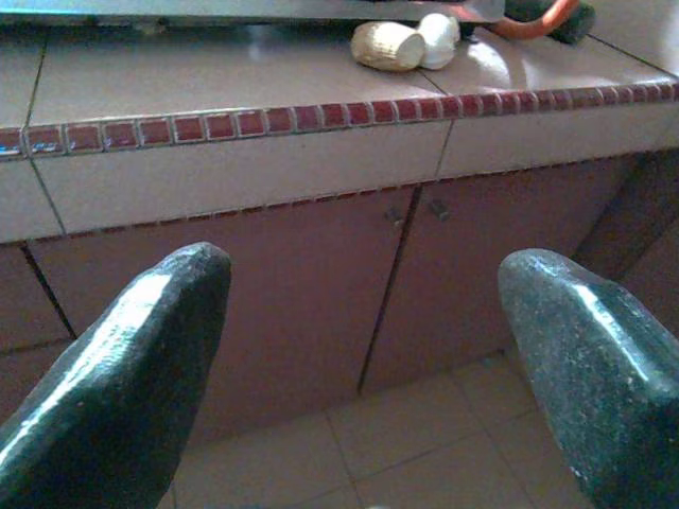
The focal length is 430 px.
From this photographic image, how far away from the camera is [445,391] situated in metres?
0.88

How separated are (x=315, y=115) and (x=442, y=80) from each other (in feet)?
0.42

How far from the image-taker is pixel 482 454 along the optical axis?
2.650 feet

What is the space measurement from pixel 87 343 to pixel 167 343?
0.42 inches

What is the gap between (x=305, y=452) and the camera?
2.584 feet

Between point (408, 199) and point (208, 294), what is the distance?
1.294 feet

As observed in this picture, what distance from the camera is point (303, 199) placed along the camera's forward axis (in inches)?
13.37

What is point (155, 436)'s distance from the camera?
6.3 cm

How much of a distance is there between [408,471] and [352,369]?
0.23 m

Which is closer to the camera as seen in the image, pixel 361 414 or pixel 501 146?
pixel 501 146

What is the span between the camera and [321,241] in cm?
45.2

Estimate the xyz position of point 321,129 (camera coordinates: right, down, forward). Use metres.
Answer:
(-0.011, -0.082, 0.299)

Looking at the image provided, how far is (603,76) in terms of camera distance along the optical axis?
0.41 m

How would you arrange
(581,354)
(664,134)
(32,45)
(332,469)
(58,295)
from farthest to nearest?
(332,469) → (664,134) → (58,295) → (32,45) → (581,354)

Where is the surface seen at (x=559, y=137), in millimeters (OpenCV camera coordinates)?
(207, -102, 396)

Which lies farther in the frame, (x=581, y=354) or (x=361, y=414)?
(x=361, y=414)

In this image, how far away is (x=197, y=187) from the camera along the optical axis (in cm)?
29.3

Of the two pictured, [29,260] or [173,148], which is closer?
[173,148]

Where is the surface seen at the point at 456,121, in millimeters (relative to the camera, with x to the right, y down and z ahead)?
(94, -99, 336)

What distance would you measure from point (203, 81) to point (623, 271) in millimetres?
656

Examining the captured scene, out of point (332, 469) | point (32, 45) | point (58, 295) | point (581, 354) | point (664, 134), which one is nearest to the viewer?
point (581, 354)

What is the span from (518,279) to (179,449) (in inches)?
2.92

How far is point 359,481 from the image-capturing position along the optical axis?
767 mm
